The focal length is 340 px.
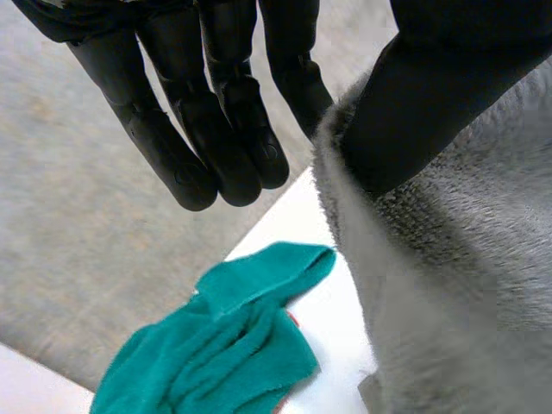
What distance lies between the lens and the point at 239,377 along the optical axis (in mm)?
341

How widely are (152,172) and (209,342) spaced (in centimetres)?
35.4

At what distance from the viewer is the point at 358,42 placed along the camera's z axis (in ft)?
2.452

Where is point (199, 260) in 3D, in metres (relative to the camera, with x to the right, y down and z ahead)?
(-0.155, 0.101, 0.679)

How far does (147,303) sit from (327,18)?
0.687 metres

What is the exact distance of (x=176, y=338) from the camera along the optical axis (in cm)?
37.8

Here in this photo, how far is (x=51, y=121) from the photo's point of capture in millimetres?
533

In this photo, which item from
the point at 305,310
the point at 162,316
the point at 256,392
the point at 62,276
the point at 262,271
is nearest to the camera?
the point at 256,392

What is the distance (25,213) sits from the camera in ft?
1.764

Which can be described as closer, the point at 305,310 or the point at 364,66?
the point at 305,310

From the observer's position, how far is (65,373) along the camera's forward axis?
0.604m

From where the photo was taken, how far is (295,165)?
73.7cm

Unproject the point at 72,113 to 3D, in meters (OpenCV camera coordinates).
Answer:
(-0.330, -0.156, 0.544)

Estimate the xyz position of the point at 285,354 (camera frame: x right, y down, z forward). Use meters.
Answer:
(0.009, 0.151, 0.352)

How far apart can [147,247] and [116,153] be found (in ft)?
0.581

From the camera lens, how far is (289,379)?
32.8cm

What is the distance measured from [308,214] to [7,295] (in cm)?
51.6

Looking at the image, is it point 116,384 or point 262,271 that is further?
point 262,271

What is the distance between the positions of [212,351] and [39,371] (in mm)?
407

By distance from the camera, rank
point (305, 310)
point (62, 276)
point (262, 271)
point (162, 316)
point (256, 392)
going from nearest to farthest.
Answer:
point (256, 392) → point (305, 310) → point (262, 271) → point (62, 276) → point (162, 316)

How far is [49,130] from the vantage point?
0.533 meters

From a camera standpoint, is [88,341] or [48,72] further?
[88,341]

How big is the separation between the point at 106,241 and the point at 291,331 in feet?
1.302
